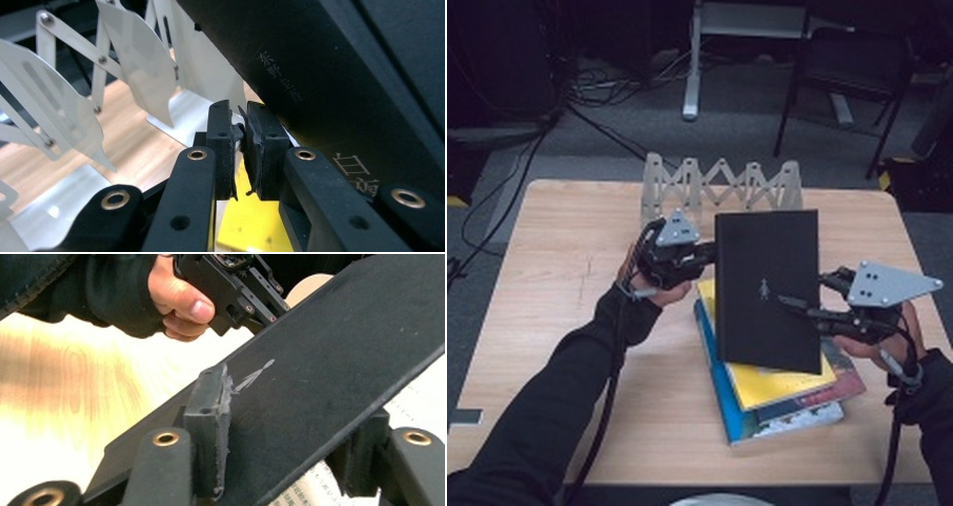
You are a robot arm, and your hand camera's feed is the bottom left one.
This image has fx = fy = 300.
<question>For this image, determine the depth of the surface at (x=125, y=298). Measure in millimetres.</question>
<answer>245</answer>
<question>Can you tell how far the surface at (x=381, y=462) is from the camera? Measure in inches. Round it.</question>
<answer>3</answer>
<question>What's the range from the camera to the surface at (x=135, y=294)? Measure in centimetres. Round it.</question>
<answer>24</answer>
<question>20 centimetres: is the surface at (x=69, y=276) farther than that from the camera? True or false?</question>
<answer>true</answer>
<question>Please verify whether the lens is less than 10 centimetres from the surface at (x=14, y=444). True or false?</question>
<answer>false</answer>
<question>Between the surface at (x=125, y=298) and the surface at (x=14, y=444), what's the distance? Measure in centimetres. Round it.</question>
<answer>17</answer>
